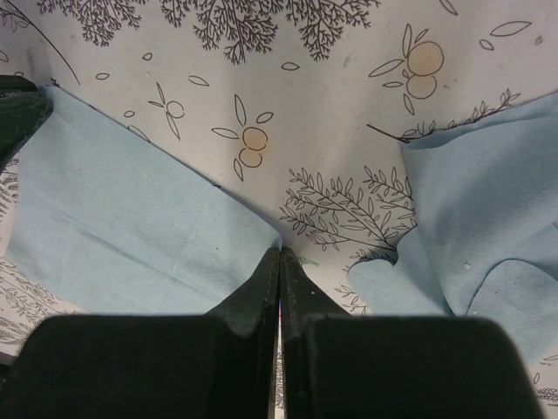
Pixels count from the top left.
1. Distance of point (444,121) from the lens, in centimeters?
10.9
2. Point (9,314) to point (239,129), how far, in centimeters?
23.1
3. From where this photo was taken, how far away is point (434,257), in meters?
0.127
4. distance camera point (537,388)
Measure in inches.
6.4
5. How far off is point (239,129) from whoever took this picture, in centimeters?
12.5
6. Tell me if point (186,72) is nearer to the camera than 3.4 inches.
no
